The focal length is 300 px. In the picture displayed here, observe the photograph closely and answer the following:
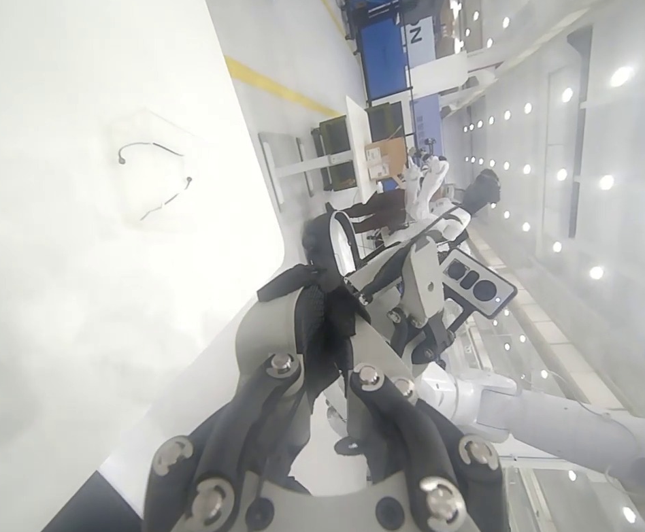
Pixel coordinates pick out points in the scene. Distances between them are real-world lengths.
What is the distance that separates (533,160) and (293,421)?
745.0cm

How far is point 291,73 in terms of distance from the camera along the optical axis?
2610 mm

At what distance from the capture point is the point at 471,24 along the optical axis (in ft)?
20.220

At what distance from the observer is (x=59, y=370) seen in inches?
8.50

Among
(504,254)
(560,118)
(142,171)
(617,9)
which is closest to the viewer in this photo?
(142,171)

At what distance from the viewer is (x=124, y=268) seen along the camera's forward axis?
0.916 feet

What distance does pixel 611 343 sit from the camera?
4.442 meters

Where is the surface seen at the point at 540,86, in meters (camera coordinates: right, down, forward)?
(3.982, -3.192, 5.751)

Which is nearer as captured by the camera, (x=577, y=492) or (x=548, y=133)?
(x=577, y=492)

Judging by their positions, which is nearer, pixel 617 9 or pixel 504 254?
pixel 617 9

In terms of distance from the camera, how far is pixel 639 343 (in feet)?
13.363

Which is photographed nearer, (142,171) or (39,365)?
(39,365)

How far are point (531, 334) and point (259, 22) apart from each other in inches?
243.43

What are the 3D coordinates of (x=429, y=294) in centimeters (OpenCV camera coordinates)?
(5.7, 1.6, 15.7)

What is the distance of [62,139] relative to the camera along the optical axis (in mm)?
252

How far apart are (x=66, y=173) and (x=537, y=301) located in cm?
719.7

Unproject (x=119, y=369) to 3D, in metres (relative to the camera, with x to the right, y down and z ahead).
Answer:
(-0.171, 0.090, 0.255)

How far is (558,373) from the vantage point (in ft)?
15.628

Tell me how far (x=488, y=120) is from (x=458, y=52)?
4.696ft

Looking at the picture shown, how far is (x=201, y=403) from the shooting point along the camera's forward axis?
1.204 meters

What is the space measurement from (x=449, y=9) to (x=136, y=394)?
7424mm

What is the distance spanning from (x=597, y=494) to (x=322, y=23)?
7.280 meters

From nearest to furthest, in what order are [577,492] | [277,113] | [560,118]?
[277,113]
[577,492]
[560,118]
